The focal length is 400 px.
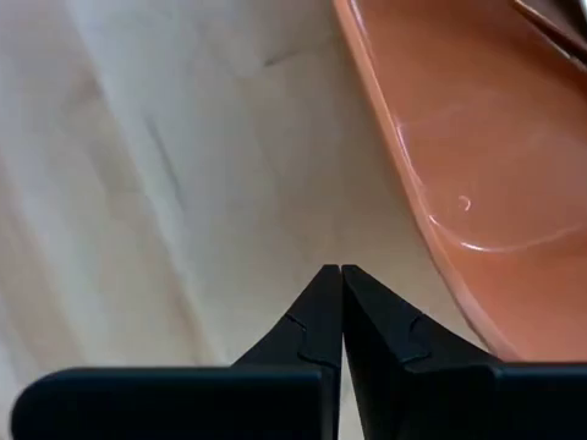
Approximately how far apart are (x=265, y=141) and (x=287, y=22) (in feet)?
0.138

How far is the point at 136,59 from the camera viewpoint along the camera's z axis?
143mm

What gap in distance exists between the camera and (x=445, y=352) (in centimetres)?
6.1

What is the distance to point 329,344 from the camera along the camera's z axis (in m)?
0.065

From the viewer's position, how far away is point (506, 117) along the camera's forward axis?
13.2 centimetres

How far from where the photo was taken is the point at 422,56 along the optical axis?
0.133 m

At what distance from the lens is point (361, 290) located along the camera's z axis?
3.45 inches

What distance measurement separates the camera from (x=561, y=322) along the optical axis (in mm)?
134

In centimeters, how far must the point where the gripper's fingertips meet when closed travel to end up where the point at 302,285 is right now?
3.5

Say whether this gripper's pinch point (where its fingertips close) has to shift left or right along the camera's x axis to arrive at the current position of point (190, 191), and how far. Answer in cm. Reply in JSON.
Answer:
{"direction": "left", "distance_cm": 5.2}

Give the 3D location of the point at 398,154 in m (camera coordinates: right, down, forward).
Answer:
(0.036, -0.023, 0.136)

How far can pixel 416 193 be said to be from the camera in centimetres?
13.6

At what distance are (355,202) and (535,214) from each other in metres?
0.062

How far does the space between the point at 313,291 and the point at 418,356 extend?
31 mm

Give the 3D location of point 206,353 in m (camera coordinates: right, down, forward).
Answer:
(-0.031, 0.048, 0.145)

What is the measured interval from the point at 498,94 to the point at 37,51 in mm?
164

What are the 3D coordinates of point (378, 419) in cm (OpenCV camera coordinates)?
(1.6, 3.8, 7.6)

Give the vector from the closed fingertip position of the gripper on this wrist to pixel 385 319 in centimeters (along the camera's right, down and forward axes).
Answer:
(0.2, 0.1, -3.5)

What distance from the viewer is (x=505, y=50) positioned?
131 mm

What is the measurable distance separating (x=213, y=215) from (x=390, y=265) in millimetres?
65

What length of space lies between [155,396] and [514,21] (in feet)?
0.504

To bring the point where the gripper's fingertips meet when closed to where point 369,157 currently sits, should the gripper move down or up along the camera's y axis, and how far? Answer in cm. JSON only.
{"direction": "up", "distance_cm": 3.9}
